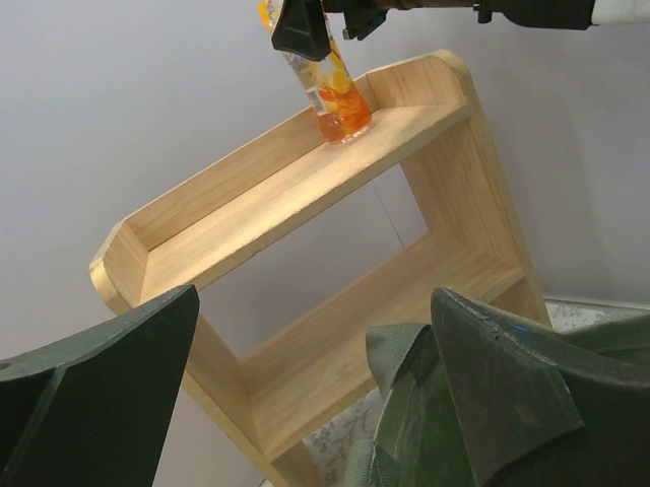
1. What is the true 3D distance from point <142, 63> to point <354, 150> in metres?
0.380 m
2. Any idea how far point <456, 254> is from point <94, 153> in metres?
0.528 m
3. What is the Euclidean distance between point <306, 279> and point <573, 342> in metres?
0.546 m
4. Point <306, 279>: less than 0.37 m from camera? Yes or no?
No
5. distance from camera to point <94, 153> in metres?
0.553 m
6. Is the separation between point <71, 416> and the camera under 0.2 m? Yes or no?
Yes
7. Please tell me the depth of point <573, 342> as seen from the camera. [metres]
0.285 m
